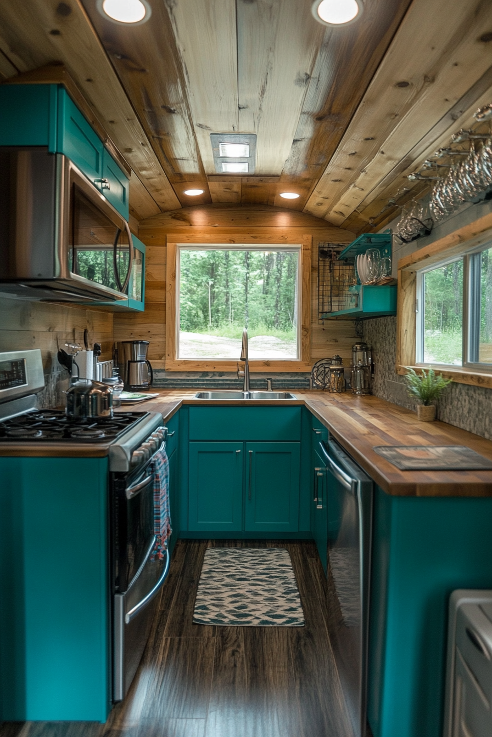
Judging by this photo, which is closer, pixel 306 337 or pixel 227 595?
pixel 227 595

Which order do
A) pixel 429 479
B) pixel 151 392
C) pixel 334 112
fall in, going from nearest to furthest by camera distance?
pixel 429 479 → pixel 334 112 → pixel 151 392

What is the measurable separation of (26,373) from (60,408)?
0.45m

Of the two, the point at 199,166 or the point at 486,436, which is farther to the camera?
the point at 199,166

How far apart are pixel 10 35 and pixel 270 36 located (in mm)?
805

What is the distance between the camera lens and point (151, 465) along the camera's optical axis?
6.53 ft

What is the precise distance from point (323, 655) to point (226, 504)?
4.11 ft

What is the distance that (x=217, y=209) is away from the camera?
12.7 ft

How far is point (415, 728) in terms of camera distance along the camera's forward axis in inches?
56.0

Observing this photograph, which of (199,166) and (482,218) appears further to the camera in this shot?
(199,166)

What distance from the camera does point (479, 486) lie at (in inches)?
54.7

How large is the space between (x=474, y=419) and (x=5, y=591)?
1845mm

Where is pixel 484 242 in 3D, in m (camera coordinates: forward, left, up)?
(2.10, -0.97, 0.51)

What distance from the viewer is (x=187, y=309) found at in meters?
3.95

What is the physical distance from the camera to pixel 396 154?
2.38 meters

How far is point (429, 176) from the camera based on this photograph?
231cm

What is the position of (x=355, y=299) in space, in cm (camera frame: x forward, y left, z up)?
(333, -71, 44)

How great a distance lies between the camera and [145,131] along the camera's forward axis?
2406 mm

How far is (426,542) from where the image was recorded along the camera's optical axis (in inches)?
55.8

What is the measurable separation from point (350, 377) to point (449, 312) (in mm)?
1345

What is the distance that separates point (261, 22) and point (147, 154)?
1236mm

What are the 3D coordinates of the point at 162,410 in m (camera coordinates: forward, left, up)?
(2.65, 0.43, -0.22)

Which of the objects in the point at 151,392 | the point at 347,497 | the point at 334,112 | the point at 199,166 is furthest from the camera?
the point at 151,392
